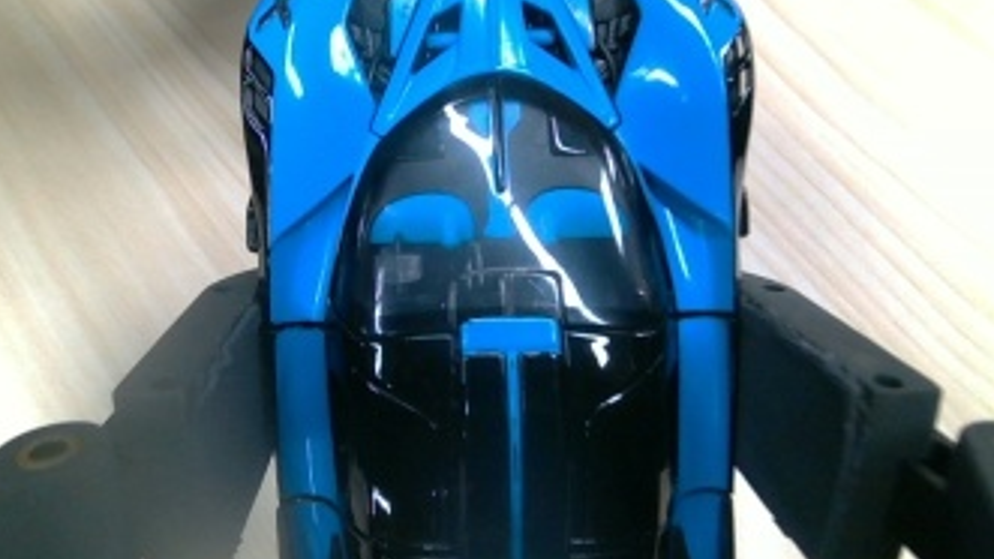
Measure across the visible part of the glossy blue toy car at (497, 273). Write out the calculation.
True span ≈ 5.5 cm
Endpoints: (265, 273), (737, 273)
Span in the image = 737 − 265 = 472 px
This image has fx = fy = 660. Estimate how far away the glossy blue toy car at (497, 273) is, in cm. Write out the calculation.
Depth = focal length × true span ÷ span in the image = 660 × 5.5 ÷ 472 = 7.7 cm
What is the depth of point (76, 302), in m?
0.184
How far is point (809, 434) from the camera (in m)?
0.068
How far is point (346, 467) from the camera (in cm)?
7.4
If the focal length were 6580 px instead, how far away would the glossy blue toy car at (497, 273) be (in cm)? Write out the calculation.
Depth = focal length × true span ÷ span in the image = 6580 × 5.5 ÷ 472 = 76.7 cm
